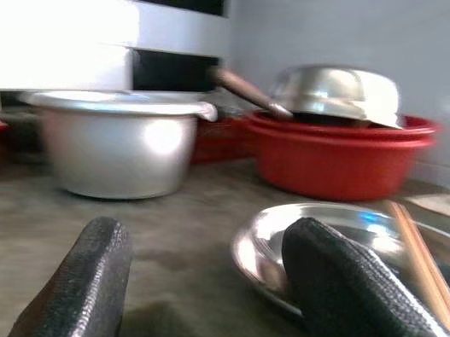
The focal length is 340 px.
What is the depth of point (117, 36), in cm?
73.3
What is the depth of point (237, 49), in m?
0.889
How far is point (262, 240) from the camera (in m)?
0.257
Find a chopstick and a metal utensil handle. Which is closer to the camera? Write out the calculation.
Chopstick: at (434, 287), depth ≈ 18.1 cm
Metal utensil handle: at (226, 78), depth ≈ 33.5 cm
Comparison: 18.1 < 33.5
Closer to the camera: chopstick
